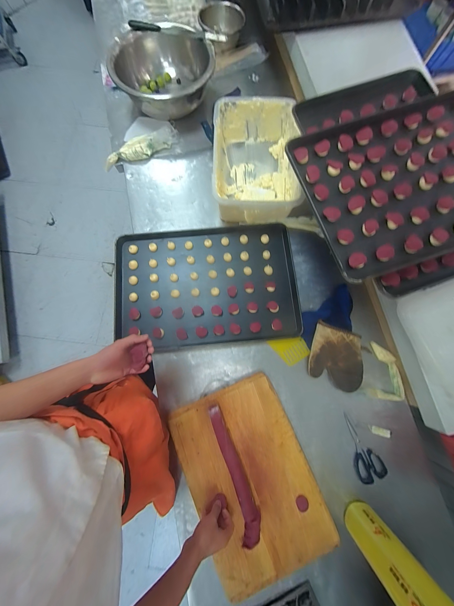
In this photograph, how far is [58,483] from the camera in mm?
253

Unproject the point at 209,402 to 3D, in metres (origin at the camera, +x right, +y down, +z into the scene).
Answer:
(-0.052, 0.295, 0.618)

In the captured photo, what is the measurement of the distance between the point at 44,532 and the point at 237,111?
106.5 centimetres

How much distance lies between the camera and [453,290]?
57.6 centimetres

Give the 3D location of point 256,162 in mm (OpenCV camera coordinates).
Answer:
(117, -552, 820)

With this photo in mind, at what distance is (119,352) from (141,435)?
0.21 metres

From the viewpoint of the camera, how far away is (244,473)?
57.8 centimetres

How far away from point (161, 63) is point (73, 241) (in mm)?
1301

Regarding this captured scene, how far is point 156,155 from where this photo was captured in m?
0.83

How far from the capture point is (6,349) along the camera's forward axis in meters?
1.41

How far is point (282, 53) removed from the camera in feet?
2.68

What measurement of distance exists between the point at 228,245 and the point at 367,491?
2.857 ft

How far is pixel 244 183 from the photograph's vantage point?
2.591 ft

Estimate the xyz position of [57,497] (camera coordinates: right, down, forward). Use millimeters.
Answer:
(-196, 224, 240)

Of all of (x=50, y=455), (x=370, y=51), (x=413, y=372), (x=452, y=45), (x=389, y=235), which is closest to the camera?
(x=50, y=455)

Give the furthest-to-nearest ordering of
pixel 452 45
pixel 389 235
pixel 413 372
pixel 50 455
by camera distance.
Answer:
1. pixel 452 45
2. pixel 413 372
3. pixel 389 235
4. pixel 50 455

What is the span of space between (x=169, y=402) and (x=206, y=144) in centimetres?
96.4

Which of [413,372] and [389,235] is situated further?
[413,372]

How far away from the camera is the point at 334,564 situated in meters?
0.59

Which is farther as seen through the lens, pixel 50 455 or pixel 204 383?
pixel 204 383

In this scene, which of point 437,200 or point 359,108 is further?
point 359,108

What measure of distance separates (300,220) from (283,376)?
53.8 centimetres

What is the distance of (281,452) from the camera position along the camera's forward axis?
0.58 metres
